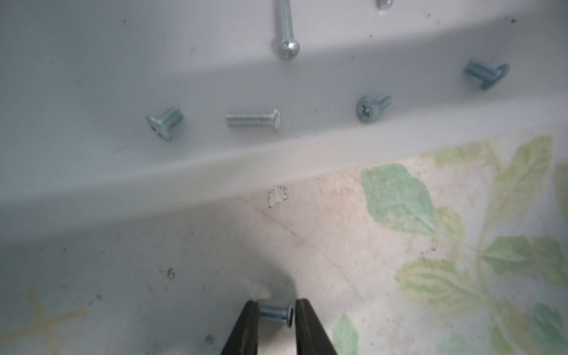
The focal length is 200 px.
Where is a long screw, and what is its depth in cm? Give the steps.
Location: (237, 120)
Edge pixels: (228, 126), (281, 119)
Size in the image = √((281 − 228)² + (126 − 119)²) = 53 px
Actual size ≈ 2.4 cm
Depth = focal length × actual size / size in the image = 200 × 2.4 / 53 = 9.1 cm
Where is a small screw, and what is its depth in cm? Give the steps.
Location: (478, 69)
Edge pixels: (479, 61), (499, 81)
Size in the image = √((499 − 479)² + (81 − 61)²) = 28 px
Actual size ≈ 1.3 cm
Depth = focal length × actual size / size in the image = 200 × 1.3 / 28 = 9.3 cm
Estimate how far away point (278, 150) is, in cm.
9.4
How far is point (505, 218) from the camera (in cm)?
11.6
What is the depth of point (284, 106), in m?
0.093
